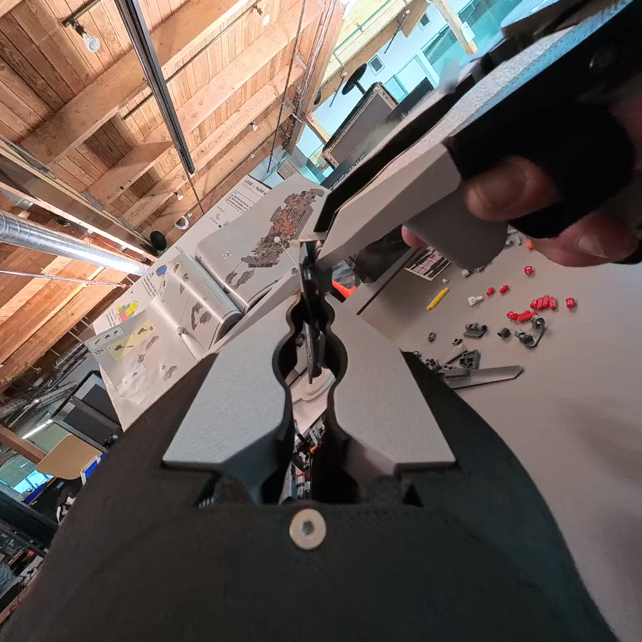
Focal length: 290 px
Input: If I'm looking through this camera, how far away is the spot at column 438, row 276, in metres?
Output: 0.503 m, roughly.
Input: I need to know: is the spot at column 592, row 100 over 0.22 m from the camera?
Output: nope
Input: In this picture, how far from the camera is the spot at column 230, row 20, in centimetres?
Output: The spot at column 230, row 20 sits about 364.8 cm away.
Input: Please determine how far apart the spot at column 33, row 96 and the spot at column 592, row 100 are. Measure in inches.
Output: My estimate is 159.4 in.
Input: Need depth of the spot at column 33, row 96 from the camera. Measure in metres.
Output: Maybe 2.523 m.
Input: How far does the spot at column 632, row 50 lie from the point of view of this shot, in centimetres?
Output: Close to 7.6 cm.
